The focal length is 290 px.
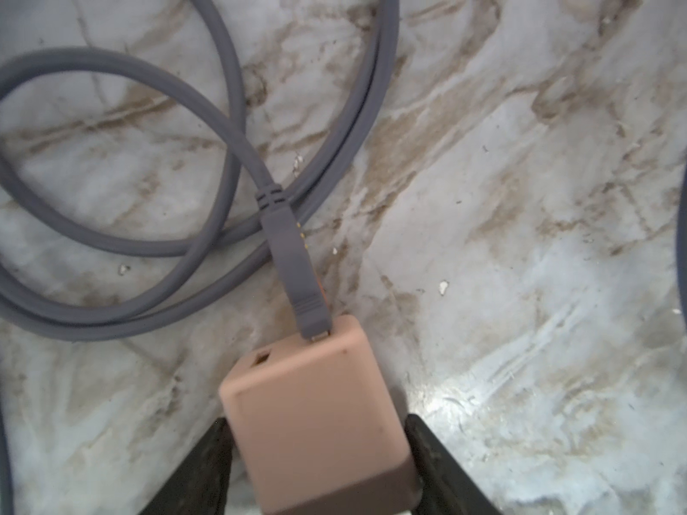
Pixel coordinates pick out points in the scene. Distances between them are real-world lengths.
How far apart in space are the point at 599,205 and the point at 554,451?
2.97 inches

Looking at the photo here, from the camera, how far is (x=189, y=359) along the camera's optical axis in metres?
0.087

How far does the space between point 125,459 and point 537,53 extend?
0.176 metres

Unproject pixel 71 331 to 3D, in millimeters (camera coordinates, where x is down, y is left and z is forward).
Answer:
(21, 84, 80)

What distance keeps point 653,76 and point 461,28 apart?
5.9 centimetres

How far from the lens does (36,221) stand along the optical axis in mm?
80

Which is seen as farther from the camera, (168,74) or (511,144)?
(511,144)

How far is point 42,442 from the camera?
0.083 metres

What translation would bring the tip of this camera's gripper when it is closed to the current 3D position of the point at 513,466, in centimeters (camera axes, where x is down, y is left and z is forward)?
(1.1, -6.5, 0.7)

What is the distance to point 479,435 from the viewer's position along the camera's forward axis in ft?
0.321

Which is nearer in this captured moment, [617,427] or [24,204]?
[24,204]

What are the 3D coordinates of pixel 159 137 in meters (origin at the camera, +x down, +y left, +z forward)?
(-0.034, 0.056, 0.083)

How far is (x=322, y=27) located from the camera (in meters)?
0.088

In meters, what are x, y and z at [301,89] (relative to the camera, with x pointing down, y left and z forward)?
(-0.047, 0.013, 0.088)

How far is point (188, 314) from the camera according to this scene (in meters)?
0.083

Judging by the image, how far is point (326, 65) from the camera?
8.8 cm

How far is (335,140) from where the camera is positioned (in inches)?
3.46

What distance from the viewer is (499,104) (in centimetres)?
9.5

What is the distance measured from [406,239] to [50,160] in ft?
0.363

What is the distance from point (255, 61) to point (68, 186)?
6.7 centimetres

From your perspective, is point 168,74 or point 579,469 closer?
point 168,74

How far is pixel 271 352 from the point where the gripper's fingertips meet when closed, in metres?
0.033

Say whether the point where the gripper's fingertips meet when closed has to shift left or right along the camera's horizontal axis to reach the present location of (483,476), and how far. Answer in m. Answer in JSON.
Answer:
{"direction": "right", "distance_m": 0.055}

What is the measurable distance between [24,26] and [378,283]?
126 mm
